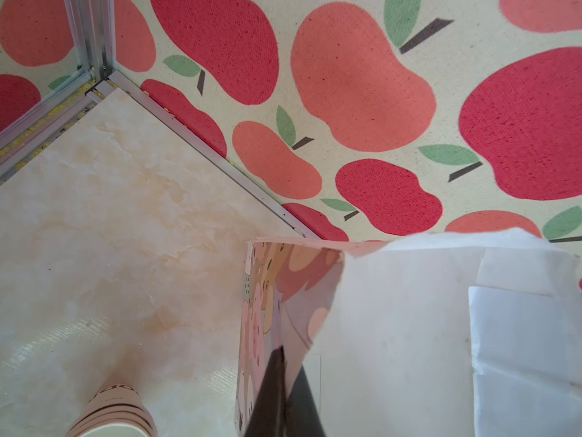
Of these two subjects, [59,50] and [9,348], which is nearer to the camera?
[9,348]

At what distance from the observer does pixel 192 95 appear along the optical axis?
414mm

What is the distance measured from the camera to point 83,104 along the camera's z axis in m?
0.390

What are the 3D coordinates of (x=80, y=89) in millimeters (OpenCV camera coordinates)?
(-351, -201, 412)

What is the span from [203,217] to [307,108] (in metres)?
0.244

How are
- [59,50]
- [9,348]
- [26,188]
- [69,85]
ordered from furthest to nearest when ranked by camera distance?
1. [69,85]
2. [59,50]
3. [26,188]
4. [9,348]

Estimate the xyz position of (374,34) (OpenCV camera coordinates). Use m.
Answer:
(0.083, -0.171, 0.254)

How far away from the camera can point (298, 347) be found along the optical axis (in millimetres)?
86

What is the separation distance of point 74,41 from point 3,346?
1.324 ft

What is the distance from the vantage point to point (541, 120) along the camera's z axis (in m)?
0.257

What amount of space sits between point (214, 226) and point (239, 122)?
0.567ft

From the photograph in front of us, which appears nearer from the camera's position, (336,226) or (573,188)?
(573,188)

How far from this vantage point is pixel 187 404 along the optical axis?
14.75 inches

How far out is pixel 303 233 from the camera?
55.5 centimetres

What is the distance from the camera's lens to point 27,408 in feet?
0.952

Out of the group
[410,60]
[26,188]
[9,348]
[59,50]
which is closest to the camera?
[410,60]

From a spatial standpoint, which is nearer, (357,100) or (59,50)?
(357,100)

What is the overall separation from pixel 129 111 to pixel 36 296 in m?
0.282

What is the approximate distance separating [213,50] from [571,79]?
0.377m

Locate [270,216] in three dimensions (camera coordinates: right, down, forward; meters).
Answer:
(-0.043, -0.004, 0.511)

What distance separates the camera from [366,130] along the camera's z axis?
1.114 ft

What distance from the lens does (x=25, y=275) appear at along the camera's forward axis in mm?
311

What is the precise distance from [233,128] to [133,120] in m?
0.164
